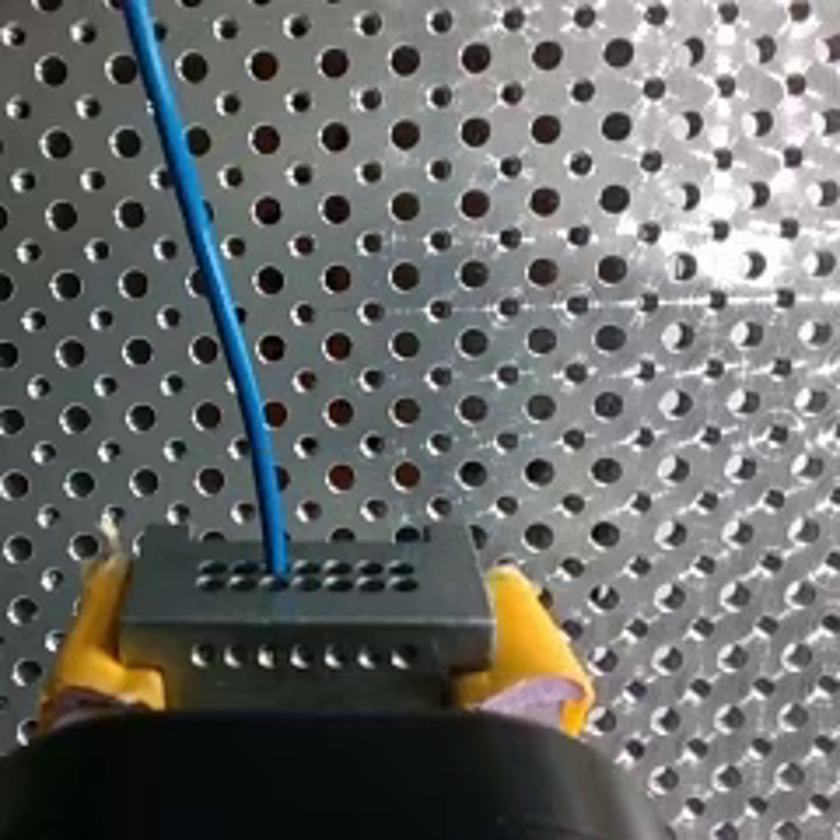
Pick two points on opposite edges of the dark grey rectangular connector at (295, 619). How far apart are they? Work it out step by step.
True size ≈ 4.0 cm
Edge pixels: (124, 619), (491, 619)
Size in the image = 491 - 124 = 367 px
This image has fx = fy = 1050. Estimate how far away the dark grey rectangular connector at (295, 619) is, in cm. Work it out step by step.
Depth = focal length * true size / size in the image = 1050 * 4.0 / 367 = 11.4 cm
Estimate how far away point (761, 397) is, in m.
0.315
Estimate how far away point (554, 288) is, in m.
0.310
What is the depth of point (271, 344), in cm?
32.0
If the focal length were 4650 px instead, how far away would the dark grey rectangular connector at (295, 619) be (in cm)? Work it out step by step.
Depth = focal length * true size / size in the image = 4650 * 4.0 / 367 = 50.7 cm
